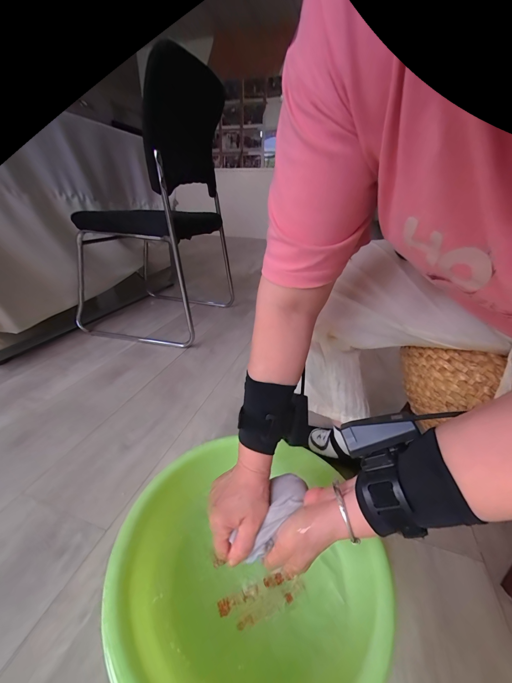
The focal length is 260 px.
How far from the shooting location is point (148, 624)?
12.72 inches

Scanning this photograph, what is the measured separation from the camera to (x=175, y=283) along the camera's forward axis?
167.0 centimetres

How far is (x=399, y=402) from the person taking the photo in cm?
75.2

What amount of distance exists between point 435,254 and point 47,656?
60.5 cm

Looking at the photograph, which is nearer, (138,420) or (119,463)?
(119,463)

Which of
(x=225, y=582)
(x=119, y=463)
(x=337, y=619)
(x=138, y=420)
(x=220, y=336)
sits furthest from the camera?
(x=220, y=336)

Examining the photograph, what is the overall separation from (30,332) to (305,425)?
1054 millimetres

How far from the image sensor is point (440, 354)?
40.2 cm

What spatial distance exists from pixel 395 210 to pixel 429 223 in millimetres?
39

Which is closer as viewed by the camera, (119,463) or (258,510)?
(258,510)

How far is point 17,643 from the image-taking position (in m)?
0.33

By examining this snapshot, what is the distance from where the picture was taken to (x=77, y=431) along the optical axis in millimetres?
635

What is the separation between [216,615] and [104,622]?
0.15 m

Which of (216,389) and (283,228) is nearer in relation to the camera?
(283,228)

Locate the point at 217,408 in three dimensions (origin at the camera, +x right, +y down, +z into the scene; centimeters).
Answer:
(-10.2, 18.0, 70.8)

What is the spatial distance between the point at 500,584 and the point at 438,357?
13.80 inches

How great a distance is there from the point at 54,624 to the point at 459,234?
61.8 centimetres

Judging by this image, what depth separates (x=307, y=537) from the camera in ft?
0.90

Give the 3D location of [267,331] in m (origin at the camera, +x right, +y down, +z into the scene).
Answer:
(0.013, -0.011, 0.304)

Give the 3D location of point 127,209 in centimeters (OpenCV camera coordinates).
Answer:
(-56.3, -57.9, 115.6)

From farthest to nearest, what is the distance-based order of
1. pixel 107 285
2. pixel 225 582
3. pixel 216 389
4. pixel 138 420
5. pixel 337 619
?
1. pixel 107 285
2. pixel 216 389
3. pixel 138 420
4. pixel 225 582
5. pixel 337 619

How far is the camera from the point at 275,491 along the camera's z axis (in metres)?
0.33

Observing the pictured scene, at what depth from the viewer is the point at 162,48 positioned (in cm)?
69.9
